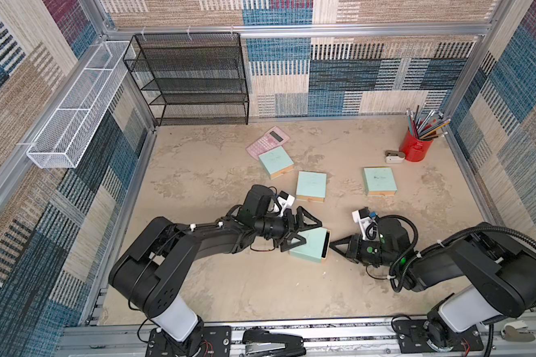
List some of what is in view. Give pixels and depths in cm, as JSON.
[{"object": "red pencil cup", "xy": [414, 149], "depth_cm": 103.9}, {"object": "mint jewelry box near calculator", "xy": [276, 162], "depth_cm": 105.9}, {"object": "white tape dispenser", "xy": [391, 157], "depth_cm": 108.4}, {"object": "mint jewelry box", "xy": [378, 181], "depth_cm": 100.7}, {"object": "pink calculator", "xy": [274, 137], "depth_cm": 114.7}, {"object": "black wire shelf rack", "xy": [177, 76], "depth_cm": 110.7}]
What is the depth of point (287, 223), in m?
0.772
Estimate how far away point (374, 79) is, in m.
1.147
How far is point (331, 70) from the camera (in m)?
1.108
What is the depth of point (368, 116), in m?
1.282
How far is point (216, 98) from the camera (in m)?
1.184
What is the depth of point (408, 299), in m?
0.812
